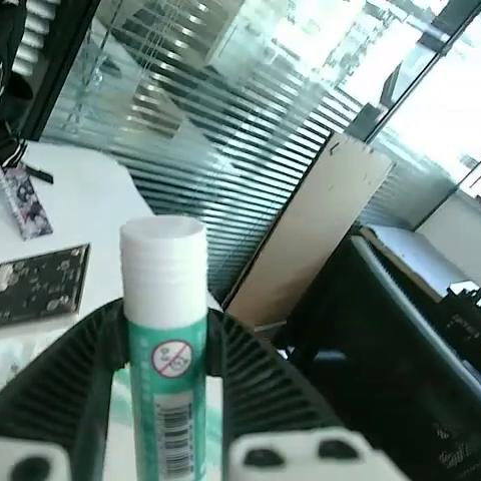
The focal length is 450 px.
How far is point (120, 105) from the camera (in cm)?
91.8
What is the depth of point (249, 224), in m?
1.44
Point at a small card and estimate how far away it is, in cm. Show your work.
Position in the image: (30, 215)
Edges: (9, 167), (39, 235)
Size in the image = √((39 − 9)² + (235 − 167)²) = 74 px
True size ≈ 10.1 cm
Depth = focal length × true size ÷ size in the image = 450 × 10.1 ÷ 74 = 61.4 cm
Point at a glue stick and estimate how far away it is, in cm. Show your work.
Position in the image: (164, 248)
Edges: (129, 348), (204, 348)
Size in the image = 204 − 129 = 75 px
True size ≈ 2.0 cm
Depth = focal length × true size ÷ size in the image = 450 × 2.0 ÷ 75 = 12.0 cm
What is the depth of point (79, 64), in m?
0.82
